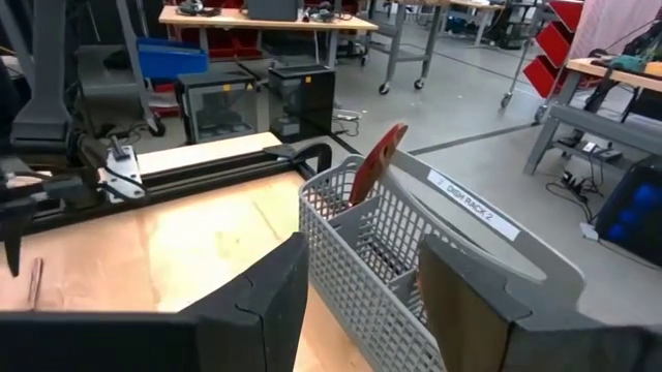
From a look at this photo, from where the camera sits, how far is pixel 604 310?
1.470 meters

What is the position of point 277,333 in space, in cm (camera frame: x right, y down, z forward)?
(-1.1, 2.9, 6.7)

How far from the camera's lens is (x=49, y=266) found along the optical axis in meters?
0.453

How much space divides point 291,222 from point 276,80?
206.2 cm

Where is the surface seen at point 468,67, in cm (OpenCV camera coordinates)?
(201.9, -181.5, 500.1)

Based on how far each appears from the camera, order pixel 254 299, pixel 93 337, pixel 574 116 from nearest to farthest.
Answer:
pixel 93 337
pixel 254 299
pixel 574 116

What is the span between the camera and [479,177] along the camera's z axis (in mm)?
2372

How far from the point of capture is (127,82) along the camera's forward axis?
7.778 ft

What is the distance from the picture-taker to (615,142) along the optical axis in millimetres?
2076

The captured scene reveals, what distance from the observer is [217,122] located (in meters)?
2.276

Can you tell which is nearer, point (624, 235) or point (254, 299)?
point (254, 299)

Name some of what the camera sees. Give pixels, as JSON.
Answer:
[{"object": "grey mesh caddy", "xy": [383, 248]}]

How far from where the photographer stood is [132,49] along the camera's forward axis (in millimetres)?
2239

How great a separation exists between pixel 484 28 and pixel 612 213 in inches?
191.52

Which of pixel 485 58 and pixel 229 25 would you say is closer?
pixel 229 25

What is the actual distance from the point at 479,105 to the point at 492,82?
110.7 centimetres

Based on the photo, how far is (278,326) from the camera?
67mm

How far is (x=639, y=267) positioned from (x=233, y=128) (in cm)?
253.7
